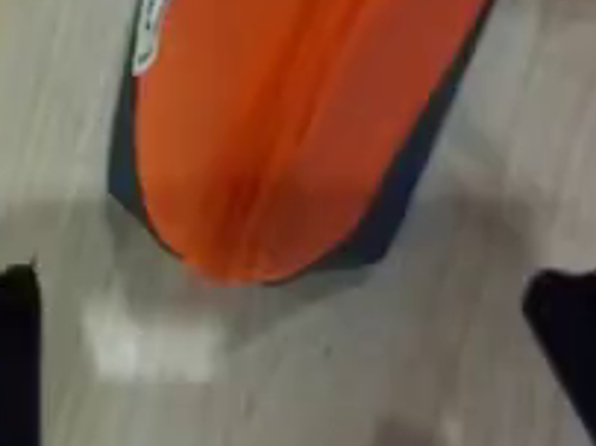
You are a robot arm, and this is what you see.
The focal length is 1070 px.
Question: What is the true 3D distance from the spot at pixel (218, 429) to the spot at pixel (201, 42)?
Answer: Roughly 4.2 in.

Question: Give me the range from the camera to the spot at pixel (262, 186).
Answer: The depth is 8.8 in.

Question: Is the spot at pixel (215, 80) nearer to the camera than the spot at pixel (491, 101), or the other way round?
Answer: It's the spot at pixel (215, 80).

